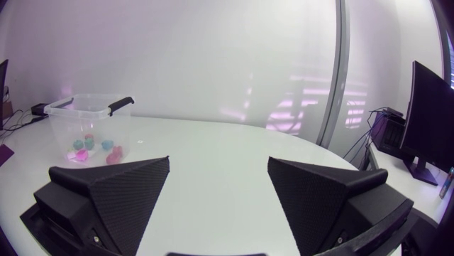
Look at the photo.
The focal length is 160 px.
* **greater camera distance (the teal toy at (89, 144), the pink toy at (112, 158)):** the pink toy
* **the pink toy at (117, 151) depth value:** 0.386 metres
